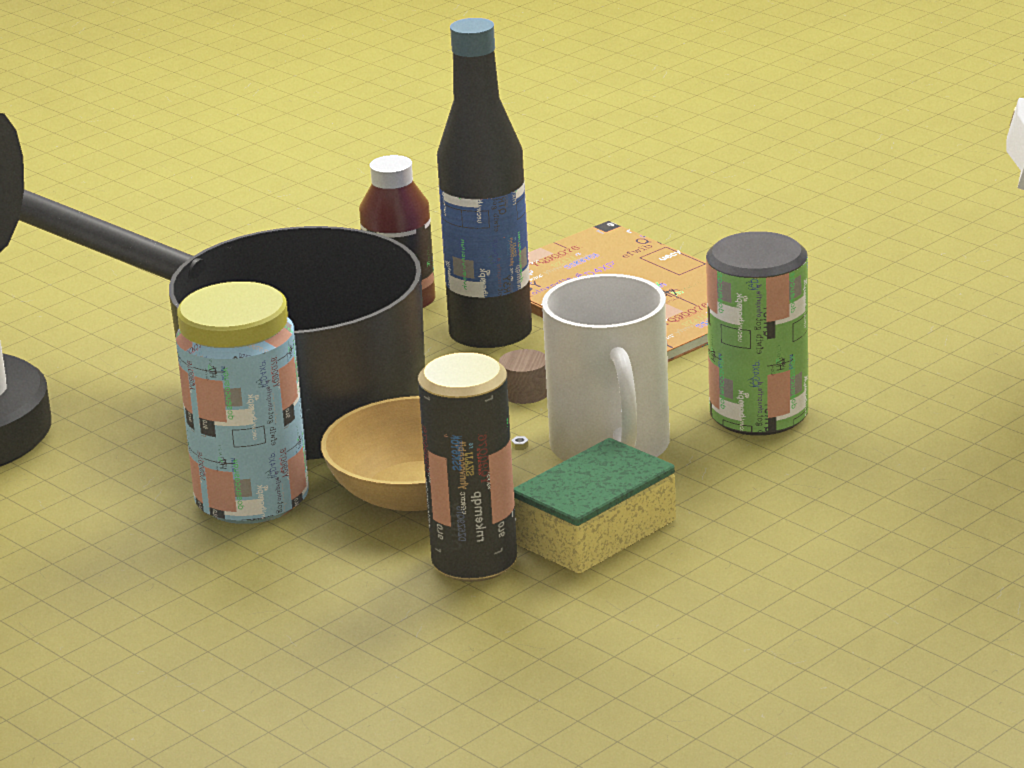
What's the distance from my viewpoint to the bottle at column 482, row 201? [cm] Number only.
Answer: 200
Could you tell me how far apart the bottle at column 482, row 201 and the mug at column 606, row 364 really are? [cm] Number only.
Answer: 20
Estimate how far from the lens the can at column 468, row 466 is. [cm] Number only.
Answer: 173
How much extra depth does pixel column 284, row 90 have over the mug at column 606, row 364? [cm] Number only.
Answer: 67
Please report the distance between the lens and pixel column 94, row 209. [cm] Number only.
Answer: 231
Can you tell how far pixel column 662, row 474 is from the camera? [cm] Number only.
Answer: 180
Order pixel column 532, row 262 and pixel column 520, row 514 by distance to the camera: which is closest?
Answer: pixel column 520, row 514
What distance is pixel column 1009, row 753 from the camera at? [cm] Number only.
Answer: 158
